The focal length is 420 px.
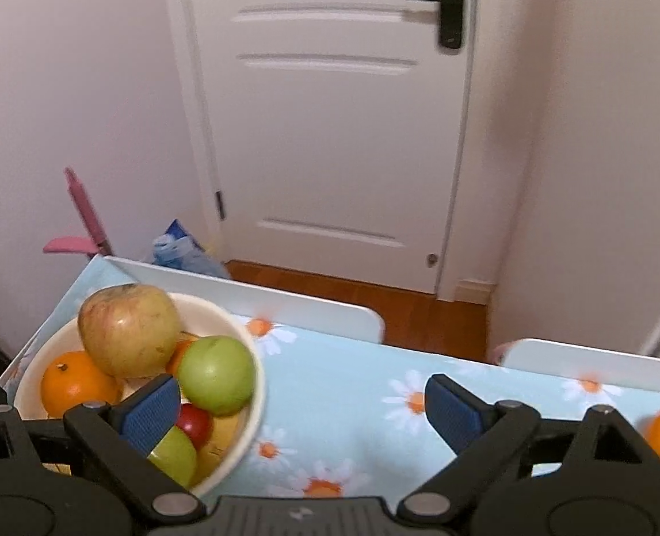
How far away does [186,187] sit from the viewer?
1.325 m

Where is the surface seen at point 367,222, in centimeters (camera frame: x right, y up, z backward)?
(11.8, 14.2, -134.7)

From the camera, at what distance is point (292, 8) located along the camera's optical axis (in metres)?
0.961

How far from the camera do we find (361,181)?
4.106ft

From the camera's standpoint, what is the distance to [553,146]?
82.3 centimetres

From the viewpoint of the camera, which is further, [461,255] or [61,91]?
[461,255]

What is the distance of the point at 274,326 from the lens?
1.183 feet

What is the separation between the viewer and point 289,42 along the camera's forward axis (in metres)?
1.026

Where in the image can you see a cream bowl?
(257, 385)

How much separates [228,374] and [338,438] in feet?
0.307

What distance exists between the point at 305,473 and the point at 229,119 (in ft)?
3.787

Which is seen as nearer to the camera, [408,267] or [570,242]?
[570,242]

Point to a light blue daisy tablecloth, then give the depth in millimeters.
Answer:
(350,385), 319 millimeters

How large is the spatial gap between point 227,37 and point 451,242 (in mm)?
905

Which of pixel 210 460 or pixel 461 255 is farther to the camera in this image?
pixel 461 255

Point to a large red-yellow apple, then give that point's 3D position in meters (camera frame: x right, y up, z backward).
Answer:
[130,330], at (-0.124, -0.039, -0.245)

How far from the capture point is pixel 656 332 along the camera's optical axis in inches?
13.75

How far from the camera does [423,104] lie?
104.9 cm

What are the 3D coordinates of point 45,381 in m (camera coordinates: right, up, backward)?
(-0.203, -0.081, -0.251)

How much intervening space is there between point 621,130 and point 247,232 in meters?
1.241
